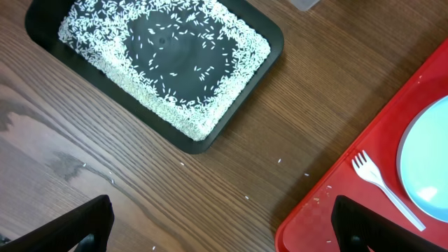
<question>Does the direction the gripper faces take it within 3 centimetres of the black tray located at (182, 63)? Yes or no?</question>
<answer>No.</answer>
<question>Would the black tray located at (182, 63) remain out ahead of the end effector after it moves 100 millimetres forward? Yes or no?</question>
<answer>Yes.</answer>
